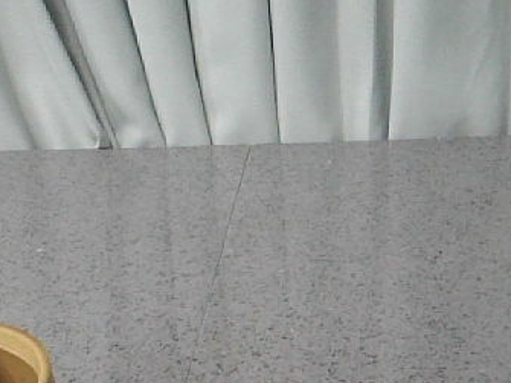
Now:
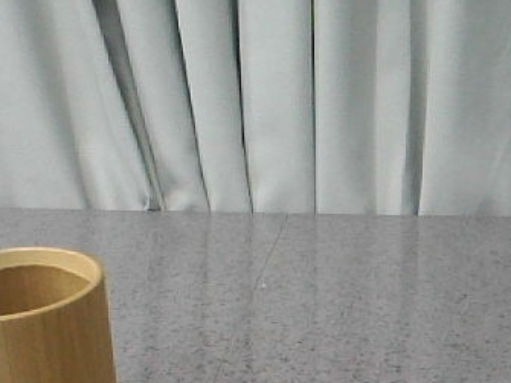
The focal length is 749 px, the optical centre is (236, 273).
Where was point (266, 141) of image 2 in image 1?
[220, 69]
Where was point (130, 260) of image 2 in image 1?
[85, 222]
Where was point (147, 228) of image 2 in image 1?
[99, 174]
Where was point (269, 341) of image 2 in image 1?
[239, 328]
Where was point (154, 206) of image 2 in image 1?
[106, 144]
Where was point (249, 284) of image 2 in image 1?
[214, 250]
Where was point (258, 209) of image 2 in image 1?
[218, 142]
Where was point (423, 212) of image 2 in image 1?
[393, 136]
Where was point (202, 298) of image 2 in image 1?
[165, 272]
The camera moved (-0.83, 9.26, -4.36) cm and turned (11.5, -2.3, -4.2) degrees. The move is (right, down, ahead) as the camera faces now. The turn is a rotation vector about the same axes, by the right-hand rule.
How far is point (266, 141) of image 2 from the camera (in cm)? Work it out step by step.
Same point in image 1: (220, 69)
Lens distortion: small
Without the rotation = (220, 69) rotated by (-11.5, 2.3, 4.2) degrees = (259, 224)
Disparity in y = 224 − 141 = 83 px
Pixels from centre = 224 − 273 = -49 px
Depth = (focal length × move down − pixels from centre × move ahead) ÷ disparity = (749 × 9.26 − (-49) × (-4.36)) ÷ 83 = (6935.74 − 213.64) ÷ 83 = 6722.1 ÷ 83 = 81.0 cm
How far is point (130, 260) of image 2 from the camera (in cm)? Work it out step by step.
Same point in image 1: (85, 222)
Lens distortion: small
Without the rotation = (85, 222) rotated by (-11.5, 2.3, 4.2) degrees = (114, 363)
Disparity in y = 363 − 260 = 103 px
Pixels from centre = 363 − 273 = 90 px
Depth = (focal length × move down − pixels from centre × move ahead) ÷ disparity = (749 × 9.26 − 90 × (-4.36)) ÷ 103 = (6935.74 − (-392.4)) ÷ 103 = 7328.14 ÷ 103 = 71.1 cm
